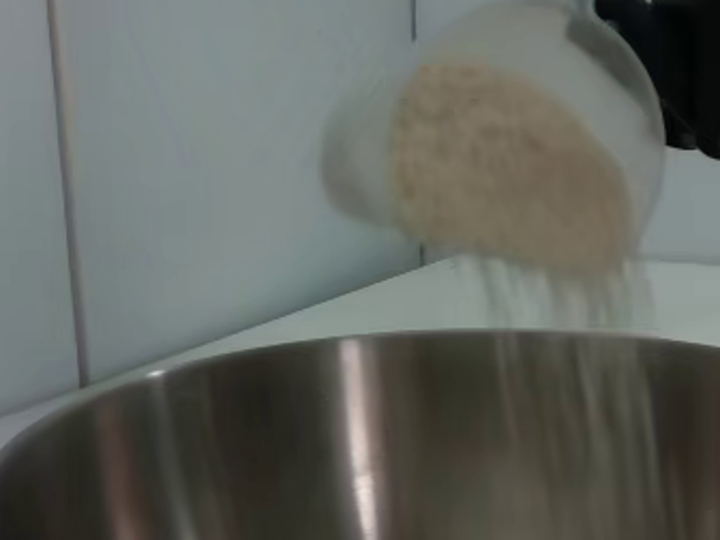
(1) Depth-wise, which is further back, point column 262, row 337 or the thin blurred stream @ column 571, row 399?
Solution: Point column 262, row 337.
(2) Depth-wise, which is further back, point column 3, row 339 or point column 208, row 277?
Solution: Point column 208, row 277.
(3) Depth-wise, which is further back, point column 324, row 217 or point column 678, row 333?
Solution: Point column 324, row 217.
